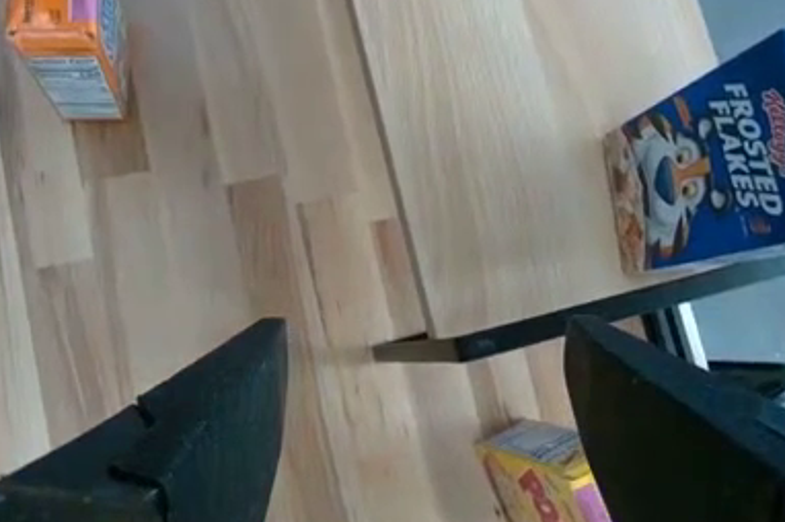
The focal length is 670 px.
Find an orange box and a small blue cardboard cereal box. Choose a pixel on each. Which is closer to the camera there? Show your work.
Orange box: pixel (64, 11), depth ≈ 32.2 cm
Small blue cardboard cereal box: pixel (763, 165), depth ≈ 24.1 cm
Depths: 24.1 < 32.2
Closer: small blue cardboard cereal box
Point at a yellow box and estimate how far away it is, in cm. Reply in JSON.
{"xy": [535, 463], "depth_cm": 36.4}
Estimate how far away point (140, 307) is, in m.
0.42
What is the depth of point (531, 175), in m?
0.33
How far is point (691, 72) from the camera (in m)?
0.36
